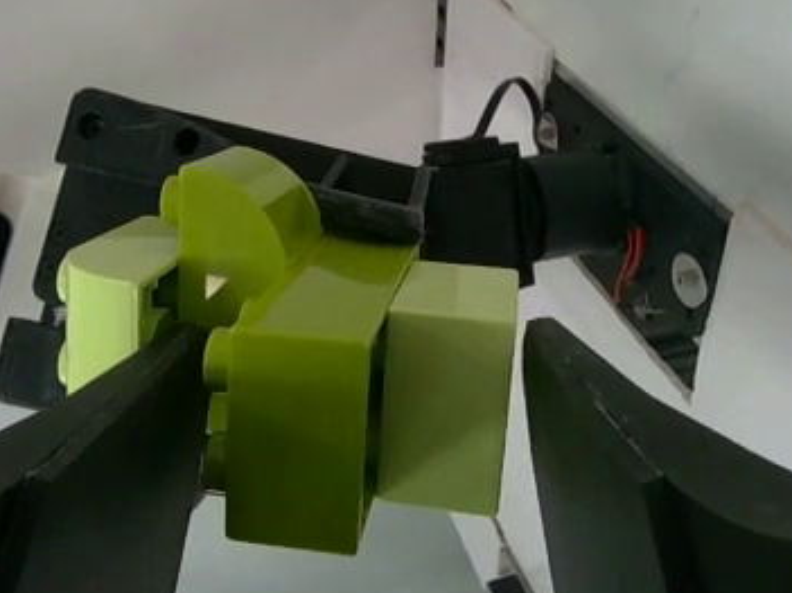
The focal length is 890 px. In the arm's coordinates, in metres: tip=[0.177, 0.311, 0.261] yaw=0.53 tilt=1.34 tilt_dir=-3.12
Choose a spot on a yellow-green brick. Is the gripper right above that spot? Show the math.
Yellow-green brick: pixel (454, 312)
Going straight down, the gripper lands: right of the image
Offset right in the image ≈ 0.017 m, ignoring height (the point only appears left of the landing spot because of the viewpoint)
Offset up in the image ≈ 0.011 m
Image right, in the arm's axes = (cos(yaw), sin(yaw)) = (cos(0.53), sin(0.53)) = (0.863, 0.506)
Image up, in the arm's axes = (-sin(yaw), cos(yaw)) = (-0.506, 0.863)
Move = offset right * image right + offset up * image up = 0.017 * (0.863, 0.506) + 0.011 * (-0.506, 0.863) = (0.009, 0.018) m
New position = tip + move = (0.177, 0.311) + (0.009, 0.018) = (0.186, 0.329) m
Length of the move = sqrt(0.009^2 + 0.018^2) = 0.02012 m
Lined up (within 0.02 m)? 0.02012 >= 0.02, so no
